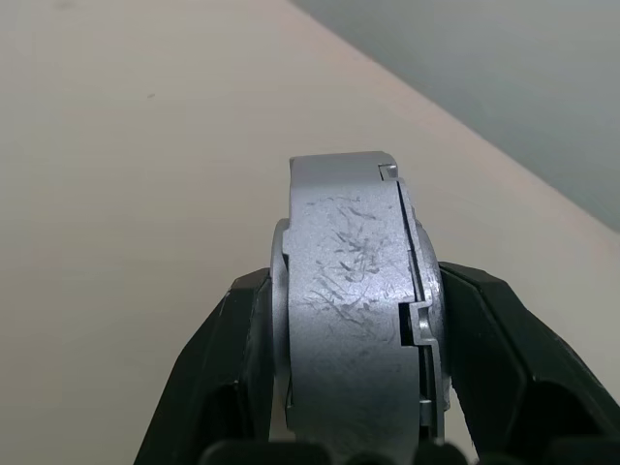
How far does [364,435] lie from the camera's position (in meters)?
0.078

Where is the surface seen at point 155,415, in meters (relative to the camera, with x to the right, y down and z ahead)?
(-0.025, 0.029, 0.061)

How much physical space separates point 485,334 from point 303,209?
50 millimetres

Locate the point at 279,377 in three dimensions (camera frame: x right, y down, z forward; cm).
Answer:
(-0.7, 3.2, 8.5)

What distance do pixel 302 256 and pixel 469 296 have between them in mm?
37

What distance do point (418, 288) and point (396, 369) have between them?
18 millimetres

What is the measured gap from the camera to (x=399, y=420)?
7.7 cm

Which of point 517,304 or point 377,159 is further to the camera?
point 377,159

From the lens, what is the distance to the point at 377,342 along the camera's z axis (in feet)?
0.254

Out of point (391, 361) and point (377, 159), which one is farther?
point (377, 159)

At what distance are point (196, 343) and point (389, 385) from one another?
39mm

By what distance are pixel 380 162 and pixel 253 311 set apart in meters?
0.059

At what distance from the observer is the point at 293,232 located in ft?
0.304

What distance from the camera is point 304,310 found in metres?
0.082

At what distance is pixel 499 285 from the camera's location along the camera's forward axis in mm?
79

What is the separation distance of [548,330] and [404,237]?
1.38 inches

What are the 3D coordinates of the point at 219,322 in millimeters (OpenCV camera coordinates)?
(-18, 17, 73)

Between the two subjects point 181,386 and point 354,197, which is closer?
point 181,386

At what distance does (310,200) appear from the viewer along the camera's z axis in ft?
0.325

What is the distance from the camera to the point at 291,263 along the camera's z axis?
0.087 metres

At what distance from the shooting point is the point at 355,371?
3.05 inches
